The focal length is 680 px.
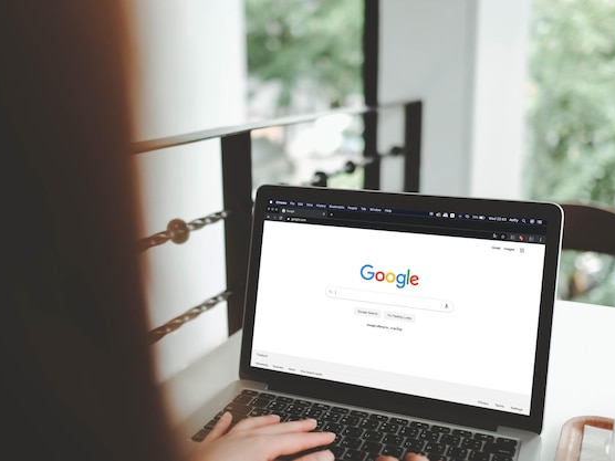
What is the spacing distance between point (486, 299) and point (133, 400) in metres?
0.62

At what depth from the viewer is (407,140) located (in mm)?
2596

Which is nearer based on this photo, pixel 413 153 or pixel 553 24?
pixel 413 153

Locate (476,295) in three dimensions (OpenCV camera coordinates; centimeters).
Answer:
(20, 8, 79)

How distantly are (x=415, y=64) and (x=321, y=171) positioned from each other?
1.06 meters

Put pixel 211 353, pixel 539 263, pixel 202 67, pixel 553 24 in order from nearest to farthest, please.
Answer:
1. pixel 539 263
2. pixel 211 353
3. pixel 202 67
4. pixel 553 24

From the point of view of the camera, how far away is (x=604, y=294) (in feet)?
11.4

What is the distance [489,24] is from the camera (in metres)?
2.58

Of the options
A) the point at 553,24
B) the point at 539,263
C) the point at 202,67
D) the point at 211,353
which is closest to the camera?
the point at 539,263

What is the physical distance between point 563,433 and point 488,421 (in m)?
0.09

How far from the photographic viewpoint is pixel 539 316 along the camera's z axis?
77 cm

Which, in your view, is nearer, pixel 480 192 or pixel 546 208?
pixel 546 208

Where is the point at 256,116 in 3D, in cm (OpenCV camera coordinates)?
(-47, -104, 616)

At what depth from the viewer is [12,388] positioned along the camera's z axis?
22 centimetres

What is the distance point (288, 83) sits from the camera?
633 cm

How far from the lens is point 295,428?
29.6 inches

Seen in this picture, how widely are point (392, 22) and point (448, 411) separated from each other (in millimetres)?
2023

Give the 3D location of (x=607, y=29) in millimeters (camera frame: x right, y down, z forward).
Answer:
(1387, -930, 3135)

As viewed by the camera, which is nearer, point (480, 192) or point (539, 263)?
point (539, 263)

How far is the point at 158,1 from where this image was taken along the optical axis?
0.71ft

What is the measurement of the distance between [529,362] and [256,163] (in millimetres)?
5088

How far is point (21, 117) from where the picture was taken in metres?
0.20

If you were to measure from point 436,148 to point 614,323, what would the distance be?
158 cm
